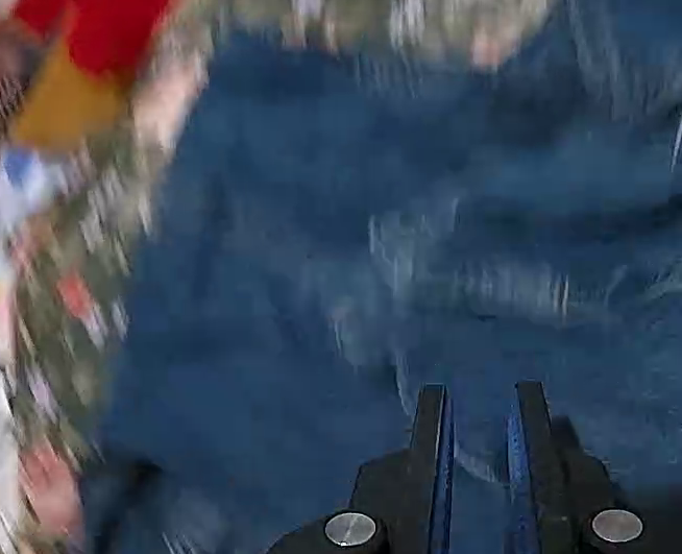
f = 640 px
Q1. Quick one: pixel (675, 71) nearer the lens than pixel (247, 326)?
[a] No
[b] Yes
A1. [b]

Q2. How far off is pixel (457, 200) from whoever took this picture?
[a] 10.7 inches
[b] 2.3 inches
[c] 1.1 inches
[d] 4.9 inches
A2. [a]

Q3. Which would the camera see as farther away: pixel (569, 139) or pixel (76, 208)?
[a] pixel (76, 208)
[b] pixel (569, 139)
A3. [a]

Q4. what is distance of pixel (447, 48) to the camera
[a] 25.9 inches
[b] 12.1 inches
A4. [b]

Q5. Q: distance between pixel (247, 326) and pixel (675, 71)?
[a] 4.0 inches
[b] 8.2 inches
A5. [b]

